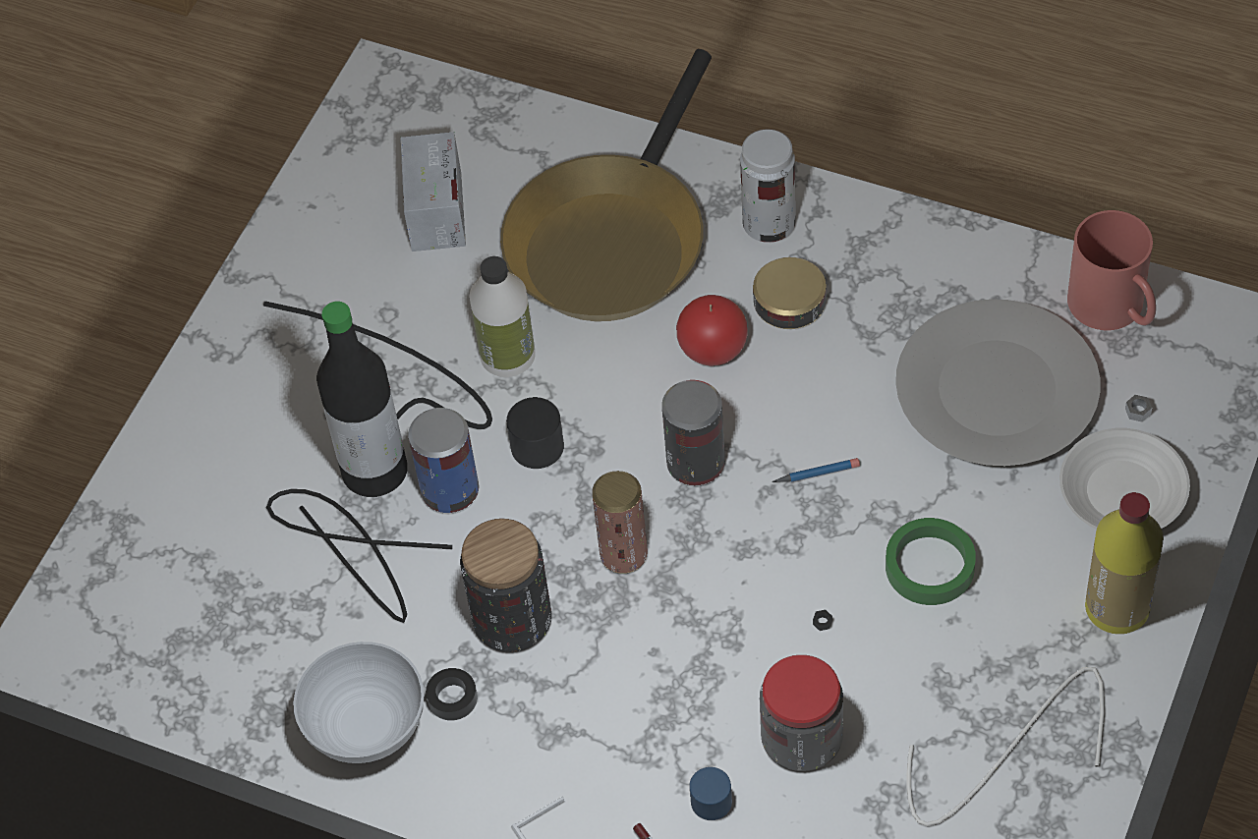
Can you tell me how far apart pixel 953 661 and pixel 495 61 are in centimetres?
166.0

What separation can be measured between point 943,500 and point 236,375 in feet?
2.74

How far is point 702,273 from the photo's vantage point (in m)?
3.29

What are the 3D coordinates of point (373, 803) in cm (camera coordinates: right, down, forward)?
(-26.9, 40.4, 292.4)

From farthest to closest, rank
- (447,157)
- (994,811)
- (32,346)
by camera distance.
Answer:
(32,346), (447,157), (994,811)

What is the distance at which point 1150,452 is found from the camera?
309.7 cm

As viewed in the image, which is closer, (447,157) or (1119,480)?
(1119,480)

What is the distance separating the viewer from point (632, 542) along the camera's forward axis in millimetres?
3013

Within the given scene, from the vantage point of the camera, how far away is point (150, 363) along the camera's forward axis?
4.03m

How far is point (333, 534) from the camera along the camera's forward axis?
10.199ft

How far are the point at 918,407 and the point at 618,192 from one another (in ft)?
1.57

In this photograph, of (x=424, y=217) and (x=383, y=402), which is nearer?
(x=383, y=402)

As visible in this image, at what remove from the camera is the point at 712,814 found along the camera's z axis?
2.88 metres

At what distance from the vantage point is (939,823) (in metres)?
2.87

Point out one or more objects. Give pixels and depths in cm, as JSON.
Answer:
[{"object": "plate", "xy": [1123, 472], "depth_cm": 309.6}, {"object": "nut", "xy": [822, 615], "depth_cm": 301.5}]

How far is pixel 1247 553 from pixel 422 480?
1024 millimetres

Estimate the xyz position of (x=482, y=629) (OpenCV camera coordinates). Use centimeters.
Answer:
(-15.8, 22.6, 299.0)

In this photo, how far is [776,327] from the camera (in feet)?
10.63
